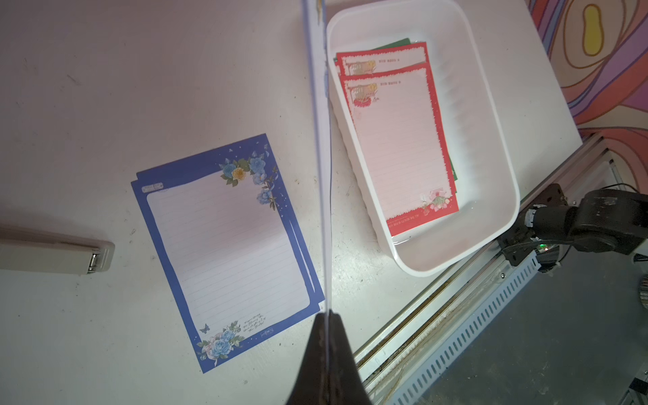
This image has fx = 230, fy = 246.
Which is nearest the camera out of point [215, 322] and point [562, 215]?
Between point [215, 322] and point [562, 215], the one more in the foreground is point [215, 322].
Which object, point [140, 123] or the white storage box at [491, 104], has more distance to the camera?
When point [140, 123] and the white storage box at [491, 104] are compared by camera distance, the farther is the white storage box at [491, 104].
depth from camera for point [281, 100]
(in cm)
As far as I can tell, point [281, 100] is 33.8 cm from the camera.
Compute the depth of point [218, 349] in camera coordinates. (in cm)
From the viewpoint of this photo, point [218, 349] is 30.1 cm away.
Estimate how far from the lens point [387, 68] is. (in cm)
The depth of point [387, 68] is 38.2 cm.
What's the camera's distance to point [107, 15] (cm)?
Point [107, 15] sits 28.6 cm from the camera.
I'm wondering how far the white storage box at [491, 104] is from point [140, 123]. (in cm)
The 3D distance between point [140, 123] and the white storage box at [491, 104] comes to 50.2 cm.
